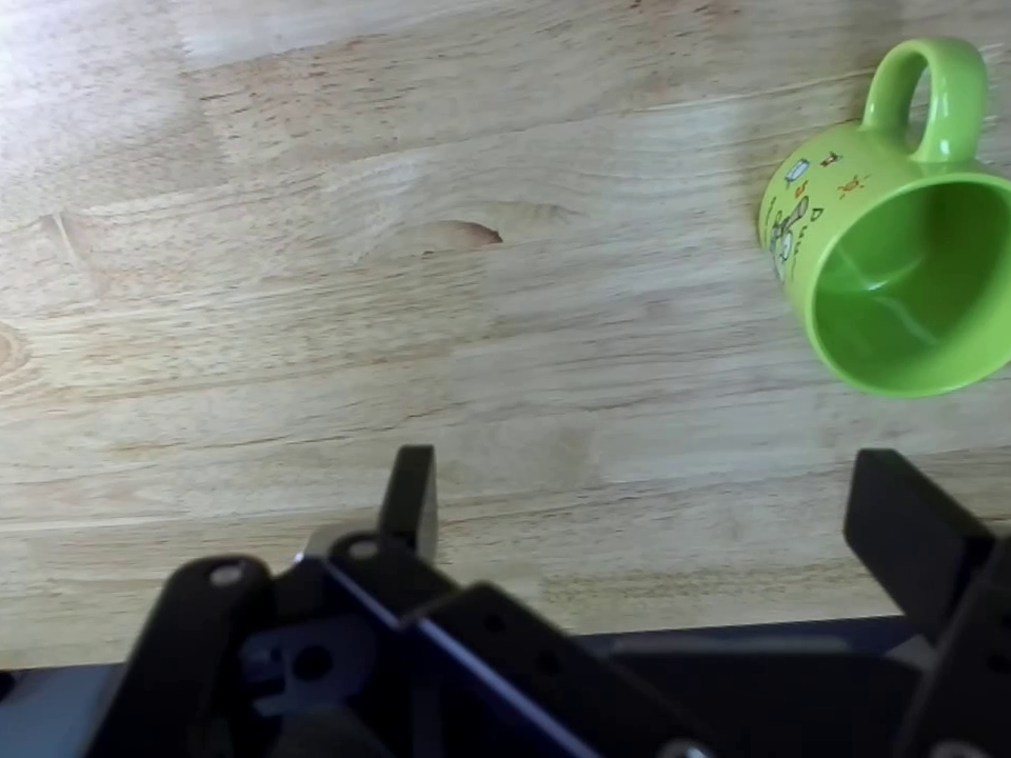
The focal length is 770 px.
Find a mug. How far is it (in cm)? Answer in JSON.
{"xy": [914, 284], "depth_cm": 34.5}
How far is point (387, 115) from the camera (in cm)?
35.4
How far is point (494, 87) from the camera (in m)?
0.342
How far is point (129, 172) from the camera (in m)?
0.380
